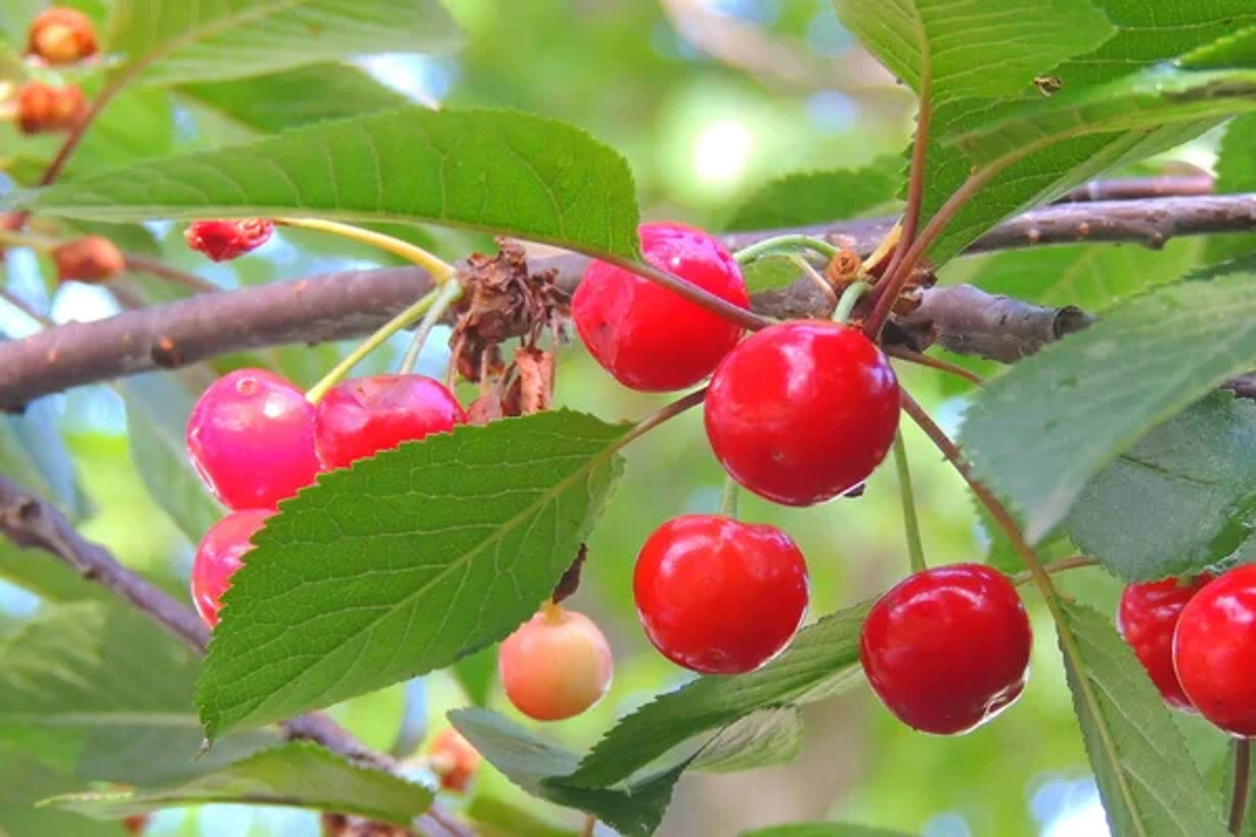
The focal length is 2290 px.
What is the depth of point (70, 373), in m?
0.348
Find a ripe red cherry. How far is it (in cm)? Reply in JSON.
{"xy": [802, 411], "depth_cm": 22.8}
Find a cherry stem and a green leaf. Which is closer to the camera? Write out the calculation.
Cherry stem: at (379, 243), depth ≈ 29.2 cm
Green leaf: at (390, 183), depth ≈ 22.5 cm
Comparison: 22.5 < 29.2
Closer: green leaf
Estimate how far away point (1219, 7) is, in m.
0.233
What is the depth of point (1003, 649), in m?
0.246
